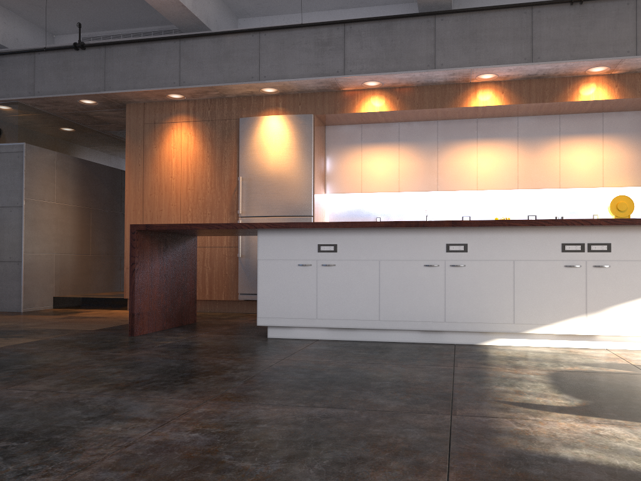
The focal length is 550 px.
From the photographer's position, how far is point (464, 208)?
23.4 feet

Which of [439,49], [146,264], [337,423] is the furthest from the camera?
[439,49]

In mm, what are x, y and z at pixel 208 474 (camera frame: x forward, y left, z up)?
(1666, 406, -666)

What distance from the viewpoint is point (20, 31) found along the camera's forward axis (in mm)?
7562

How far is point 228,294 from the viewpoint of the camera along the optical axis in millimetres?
6949

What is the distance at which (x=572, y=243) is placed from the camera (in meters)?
4.14

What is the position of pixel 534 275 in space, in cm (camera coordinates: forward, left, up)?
(420, -144, -18)

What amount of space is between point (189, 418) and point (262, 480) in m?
0.75

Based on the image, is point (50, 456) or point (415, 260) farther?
point (415, 260)

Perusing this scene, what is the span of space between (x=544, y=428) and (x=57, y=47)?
280 inches

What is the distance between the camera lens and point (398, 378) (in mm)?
3053

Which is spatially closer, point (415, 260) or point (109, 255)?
point (415, 260)

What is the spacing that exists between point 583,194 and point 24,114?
7.26 metres

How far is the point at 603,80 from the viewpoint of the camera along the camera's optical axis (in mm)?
6102

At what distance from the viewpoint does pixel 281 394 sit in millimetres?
2668

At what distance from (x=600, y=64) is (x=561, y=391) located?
4.32 m

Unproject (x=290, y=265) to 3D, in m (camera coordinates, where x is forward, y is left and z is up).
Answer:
(4.59, 0.45, -0.11)

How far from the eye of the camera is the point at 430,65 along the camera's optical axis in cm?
600

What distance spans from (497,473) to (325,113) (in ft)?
18.5

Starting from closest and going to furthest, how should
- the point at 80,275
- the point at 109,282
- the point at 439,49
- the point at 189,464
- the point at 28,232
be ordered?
the point at 189,464
the point at 439,49
the point at 28,232
the point at 80,275
the point at 109,282

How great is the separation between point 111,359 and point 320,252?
69.2 inches

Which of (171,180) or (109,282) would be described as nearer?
(171,180)

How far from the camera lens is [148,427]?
2.14 meters
